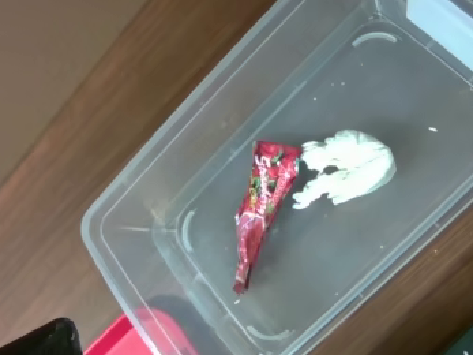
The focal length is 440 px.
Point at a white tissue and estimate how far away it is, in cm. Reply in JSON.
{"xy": [352, 152], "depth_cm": 35.6}
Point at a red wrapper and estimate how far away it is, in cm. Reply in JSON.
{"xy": [276, 157], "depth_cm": 38.6}
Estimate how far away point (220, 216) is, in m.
0.419
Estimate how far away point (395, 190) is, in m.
0.371
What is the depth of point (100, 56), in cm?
49.2
